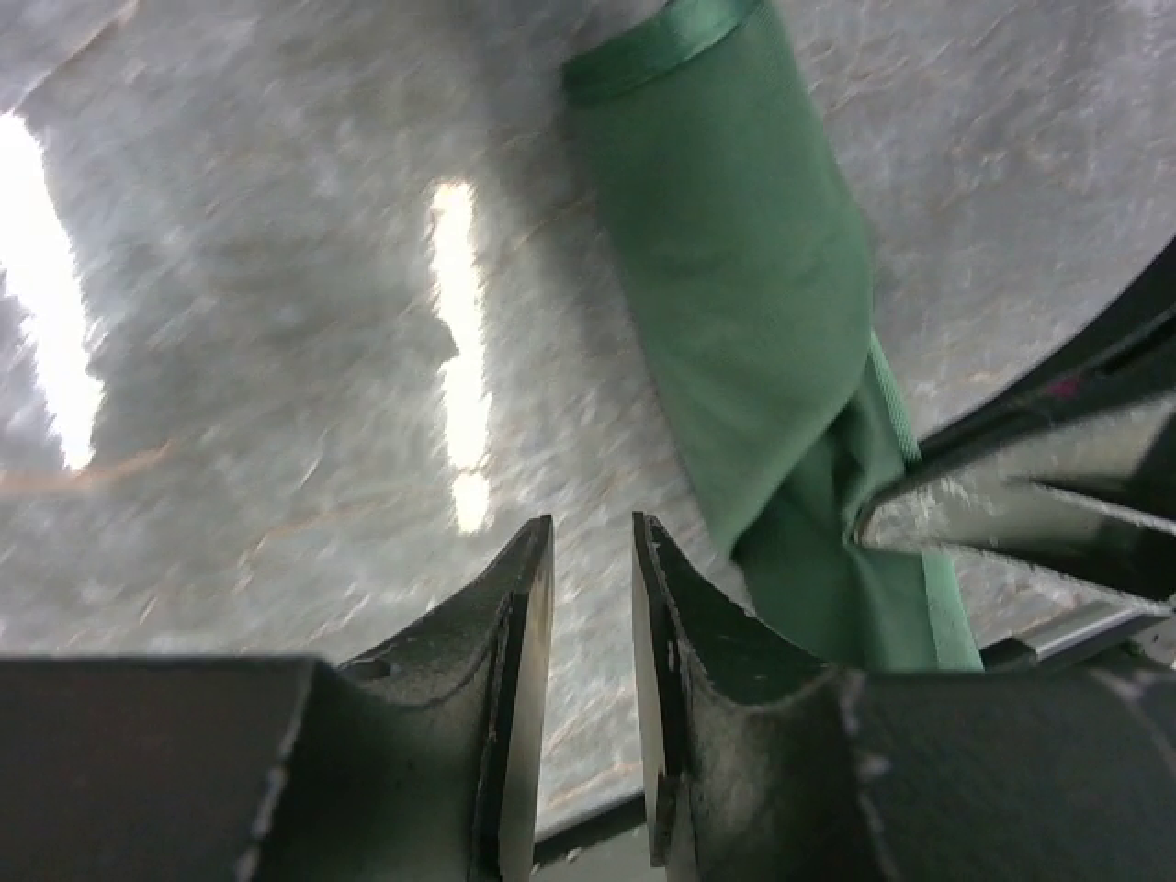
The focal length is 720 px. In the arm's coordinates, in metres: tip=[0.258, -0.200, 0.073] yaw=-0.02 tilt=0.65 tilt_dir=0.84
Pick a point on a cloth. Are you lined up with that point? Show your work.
Cloth: at (732, 221)
Where the gripper would land, going straight down: (488, 429)
Gap right in the image ~ 0.051 m
Gap up in the image ~ 0.058 m
Image right, in the arm's axes = (cos(yaw), sin(yaw)) = (cos(-0.02), sin(-0.02)) = (1.000, -0.020)
Image up, in the arm's axes = (-sin(yaw), cos(yaw)) = (0.020, 1.000)
Move = gap right * image right + gap up * image up = 0.051 * (1.000, -0.020) + 0.058 * (0.020, 1.000) = (0.052, 0.057) m
New position = tip + move = (0.258, -0.200) + (0.052, 0.057) = (0.310, -0.143) m
Length of the move = sqrt(0.052**2 + 0.057**2) = 0.077 m
Lined up (within 0.02 m)? 0.077 >= 0.02, so no
